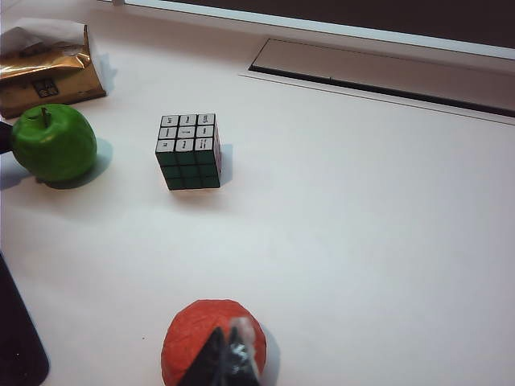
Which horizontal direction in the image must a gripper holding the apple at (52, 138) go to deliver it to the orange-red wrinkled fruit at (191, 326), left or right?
right

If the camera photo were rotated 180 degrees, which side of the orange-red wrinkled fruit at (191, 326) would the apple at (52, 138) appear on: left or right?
right

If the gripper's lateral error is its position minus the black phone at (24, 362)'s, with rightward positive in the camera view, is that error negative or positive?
positive

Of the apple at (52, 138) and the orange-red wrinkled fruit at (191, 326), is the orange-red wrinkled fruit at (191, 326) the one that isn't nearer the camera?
no

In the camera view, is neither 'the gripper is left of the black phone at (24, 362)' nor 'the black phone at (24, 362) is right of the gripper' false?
no

